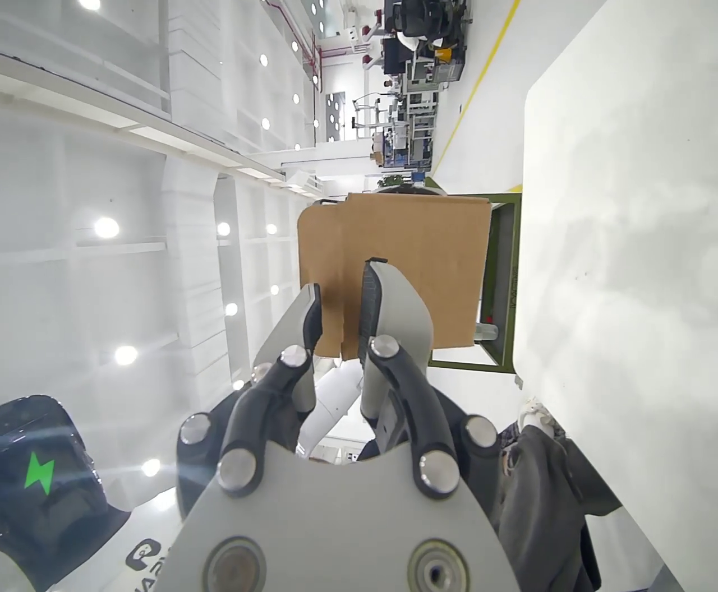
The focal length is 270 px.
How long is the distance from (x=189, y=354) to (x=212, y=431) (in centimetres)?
470.7

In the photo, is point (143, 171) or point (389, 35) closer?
point (389, 35)

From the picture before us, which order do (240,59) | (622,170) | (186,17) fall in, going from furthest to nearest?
1. (240,59)
2. (186,17)
3. (622,170)

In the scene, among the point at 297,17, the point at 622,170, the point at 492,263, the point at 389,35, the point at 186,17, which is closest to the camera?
the point at 622,170

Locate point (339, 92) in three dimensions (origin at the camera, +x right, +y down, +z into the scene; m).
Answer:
(-0.340, -3.853, 5.271)

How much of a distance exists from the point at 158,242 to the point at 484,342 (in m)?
4.333

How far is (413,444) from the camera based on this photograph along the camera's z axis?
0.063m

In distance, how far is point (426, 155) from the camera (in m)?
3.791

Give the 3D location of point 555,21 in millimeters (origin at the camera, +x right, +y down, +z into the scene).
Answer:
(922, -1216, 1100)

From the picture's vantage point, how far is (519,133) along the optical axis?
1.499m

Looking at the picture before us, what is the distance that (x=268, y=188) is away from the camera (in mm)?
4859

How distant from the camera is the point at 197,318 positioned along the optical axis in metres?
4.031

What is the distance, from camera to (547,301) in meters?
0.453

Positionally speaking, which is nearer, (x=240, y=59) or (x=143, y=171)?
(x=143, y=171)

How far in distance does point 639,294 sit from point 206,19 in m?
5.917

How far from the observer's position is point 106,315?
3105mm

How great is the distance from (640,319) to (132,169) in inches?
189.98

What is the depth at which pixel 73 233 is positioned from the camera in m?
2.847

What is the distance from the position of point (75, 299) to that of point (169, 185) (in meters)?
1.888

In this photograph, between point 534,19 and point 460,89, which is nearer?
point 534,19

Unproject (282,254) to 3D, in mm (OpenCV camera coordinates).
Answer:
(-1530, -592, 5570)

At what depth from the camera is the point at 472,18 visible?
2141mm

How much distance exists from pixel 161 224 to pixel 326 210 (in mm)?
4686
